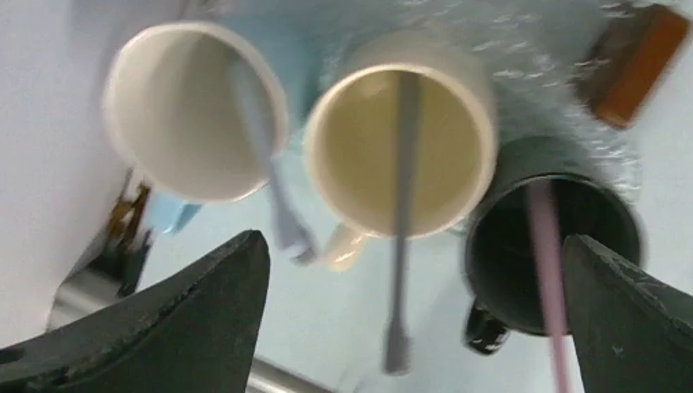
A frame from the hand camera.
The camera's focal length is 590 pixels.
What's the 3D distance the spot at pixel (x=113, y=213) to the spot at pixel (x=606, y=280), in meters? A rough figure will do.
0.45 meters

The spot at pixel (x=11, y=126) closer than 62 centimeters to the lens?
yes

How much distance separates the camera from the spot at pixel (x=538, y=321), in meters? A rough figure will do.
0.30 meters

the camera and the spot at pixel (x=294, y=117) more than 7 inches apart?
yes

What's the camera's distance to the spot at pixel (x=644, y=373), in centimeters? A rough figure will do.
9 centimeters

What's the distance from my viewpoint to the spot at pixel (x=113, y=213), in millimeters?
490 millimeters

